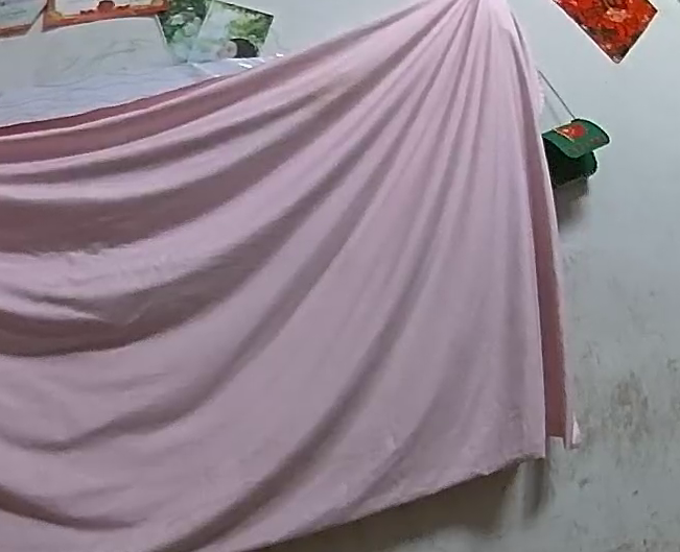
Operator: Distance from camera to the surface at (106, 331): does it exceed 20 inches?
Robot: Yes.
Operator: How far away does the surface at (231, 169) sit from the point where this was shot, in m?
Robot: 1.276
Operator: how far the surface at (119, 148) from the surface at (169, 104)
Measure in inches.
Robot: 5.4
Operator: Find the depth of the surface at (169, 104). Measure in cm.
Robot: 126.0
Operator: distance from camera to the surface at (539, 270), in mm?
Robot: 1350
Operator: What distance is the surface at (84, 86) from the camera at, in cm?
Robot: 127.7
